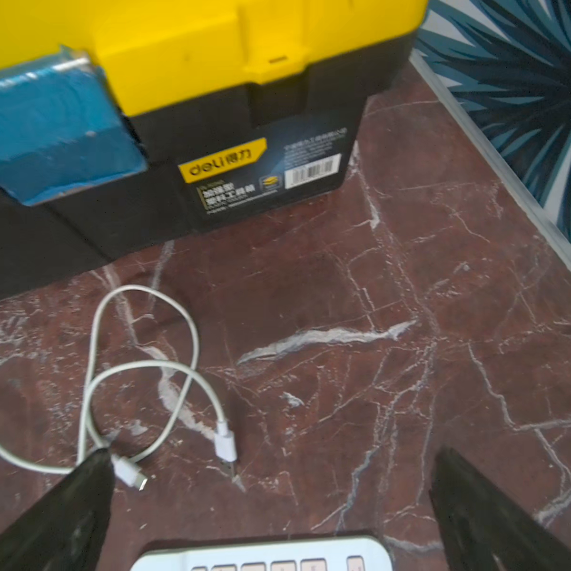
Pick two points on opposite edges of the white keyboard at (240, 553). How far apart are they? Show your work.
Actual size ≈ 14.0 cm
Edge pixels: (146, 553), (387, 553)
Apparent size = 387 - 146 = 241 px
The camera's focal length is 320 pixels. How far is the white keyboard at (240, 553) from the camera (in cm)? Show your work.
Distance = focal length · actual size / apparent size = 320 · 14.0 / 241 = 18.6 cm
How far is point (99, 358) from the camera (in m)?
0.237
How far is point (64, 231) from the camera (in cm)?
20.3
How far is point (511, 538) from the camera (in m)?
0.065
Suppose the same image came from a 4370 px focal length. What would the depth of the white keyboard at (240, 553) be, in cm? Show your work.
Distance = focal length · actual size / apparent size = 4370 · 14.0 / 241 = 253.9 cm
